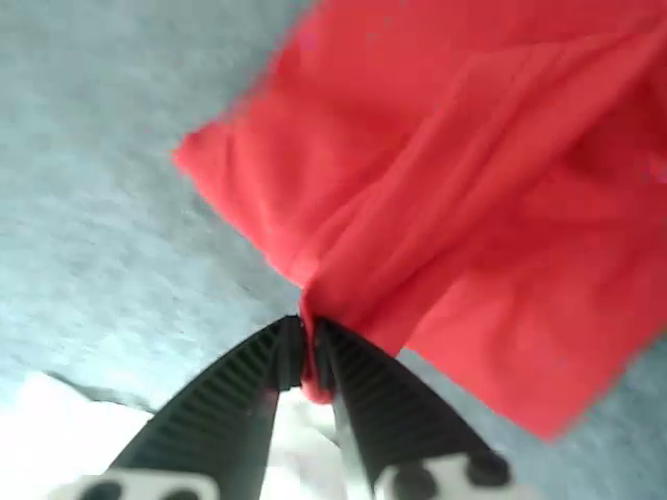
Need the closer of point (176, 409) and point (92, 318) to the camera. point (176, 409)
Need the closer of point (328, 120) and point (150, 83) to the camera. point (328, 120)
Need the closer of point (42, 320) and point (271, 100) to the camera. point (271, 100)
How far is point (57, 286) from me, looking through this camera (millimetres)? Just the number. 284
